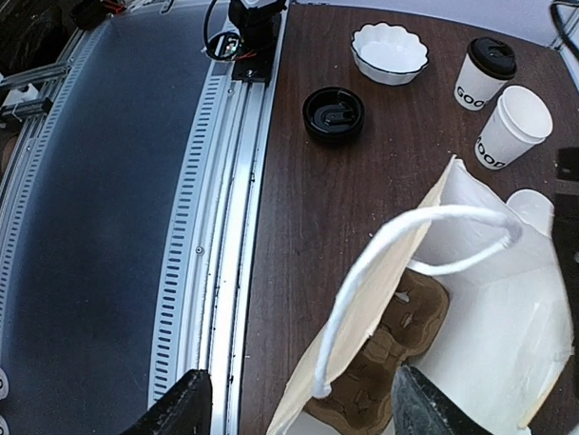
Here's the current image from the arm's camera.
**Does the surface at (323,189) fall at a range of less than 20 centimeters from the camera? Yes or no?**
no

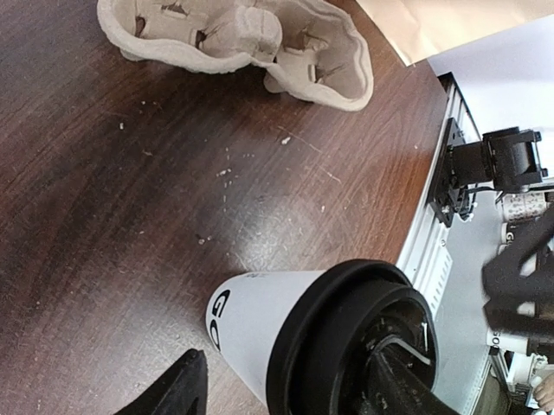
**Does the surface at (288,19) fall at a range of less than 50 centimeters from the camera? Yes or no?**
yes

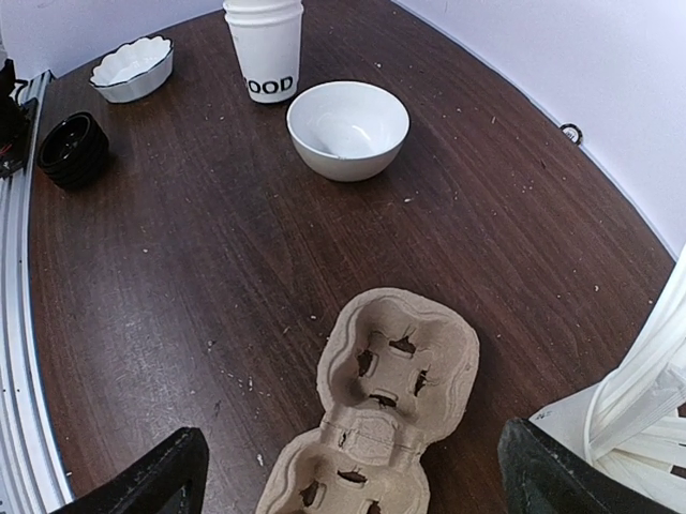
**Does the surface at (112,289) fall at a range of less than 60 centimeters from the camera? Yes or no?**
yes

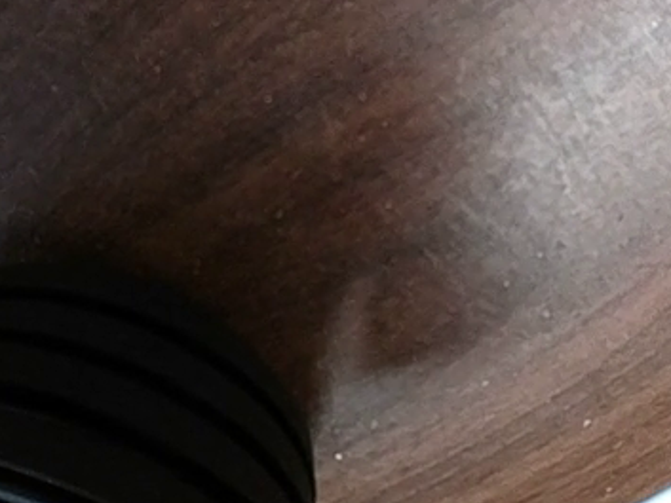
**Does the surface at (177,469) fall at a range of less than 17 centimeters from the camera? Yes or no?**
yes

